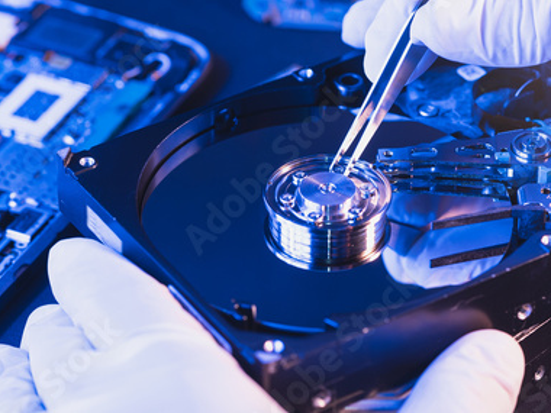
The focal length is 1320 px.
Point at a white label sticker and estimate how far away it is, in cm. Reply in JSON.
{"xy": [102, 231], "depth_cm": 29.4}
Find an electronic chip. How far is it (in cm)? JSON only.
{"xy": [36, 107], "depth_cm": 37.0}
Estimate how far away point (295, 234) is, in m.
0.29
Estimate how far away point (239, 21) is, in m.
0.42
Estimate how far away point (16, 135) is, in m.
0.36
